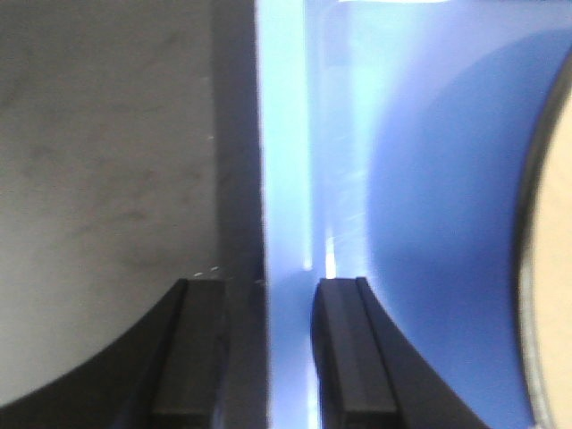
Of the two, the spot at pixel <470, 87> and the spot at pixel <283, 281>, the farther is the spot at pixel <470, 87>.
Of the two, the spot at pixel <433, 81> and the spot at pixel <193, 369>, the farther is the spot at pixel <433, 81>.
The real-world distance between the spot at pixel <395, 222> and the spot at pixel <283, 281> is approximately 2.3 inches.
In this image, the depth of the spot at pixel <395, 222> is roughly 6.5 inches.
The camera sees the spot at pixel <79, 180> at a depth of 6.5 inches.
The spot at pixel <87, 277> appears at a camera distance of 6.5 inches.
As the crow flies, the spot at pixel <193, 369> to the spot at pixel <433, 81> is 5.3 inches.
